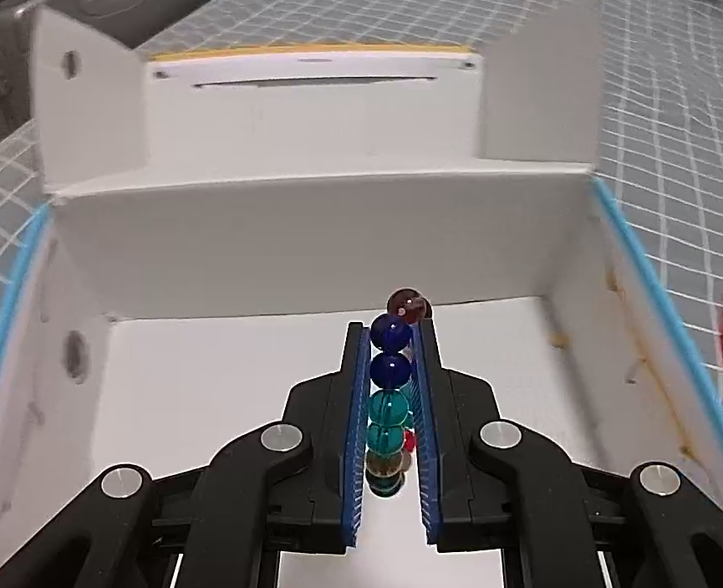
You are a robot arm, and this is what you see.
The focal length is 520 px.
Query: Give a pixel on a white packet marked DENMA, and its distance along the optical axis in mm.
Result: I can't tell, because I don't see any white packet marked DENMA.
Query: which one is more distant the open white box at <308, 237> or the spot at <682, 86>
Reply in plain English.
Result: That's the spot at <682, 86>.
